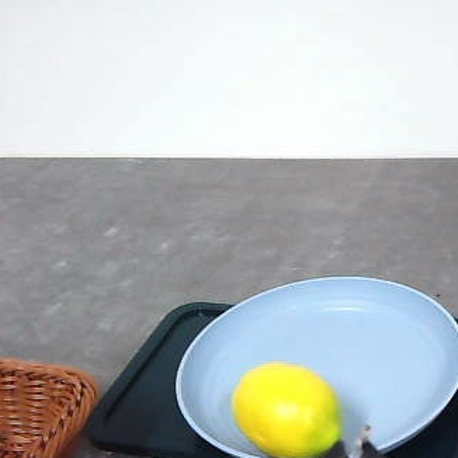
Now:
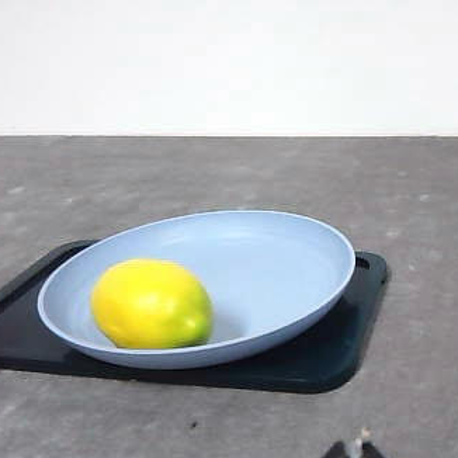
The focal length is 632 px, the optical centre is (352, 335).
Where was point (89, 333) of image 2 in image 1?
[227, 429]
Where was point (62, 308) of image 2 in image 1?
[196, 398]
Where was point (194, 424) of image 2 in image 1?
out of view
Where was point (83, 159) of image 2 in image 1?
[166, 190]
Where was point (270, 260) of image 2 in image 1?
[375, 332]
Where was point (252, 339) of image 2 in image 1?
[383, 446]
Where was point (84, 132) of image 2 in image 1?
[161, 155]
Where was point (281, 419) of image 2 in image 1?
out of view
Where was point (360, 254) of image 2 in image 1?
out of view
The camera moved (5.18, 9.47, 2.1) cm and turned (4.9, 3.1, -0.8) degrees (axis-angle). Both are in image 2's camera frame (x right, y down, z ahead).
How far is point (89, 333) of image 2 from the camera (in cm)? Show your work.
In image 1: (227, 429)
Lens distortion: small
With the camera's turn undone = (227, 429) rotated by (-4.9, -3.1, 0.8) degrees = (187, 485)
Parallax in y = 485 - 333 = 152 px
Pixels from centre = 485 - 335 = 150 px
Depth = (focal length * move down - pixels from centre * move ahead) / parallax = (632 * 9.47 - 150 * 2.1) / 152 = (5985.04 - 315) / 152 = 5670.04 / 152 = 37.3 cm
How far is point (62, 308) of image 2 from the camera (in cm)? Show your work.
In image 1: (196, 398)
Lens distortion: small
With the camera's turn undone = (196, 398) rotated by (-4.9, -3.1, 0.8) degrees = (156, 452)
Parallax in y = 452 - 308 = 144 px
Pixels from centre = 452 - 335 = 117 px
Depth = (focal length * move down - pixels from centre * move ahead) / parallax = (632 * 9.47 - 117 * 2.1) / 144 = (5985.04 - 245.7) / 144 = 5739.34 / 144 = 39.9 cm
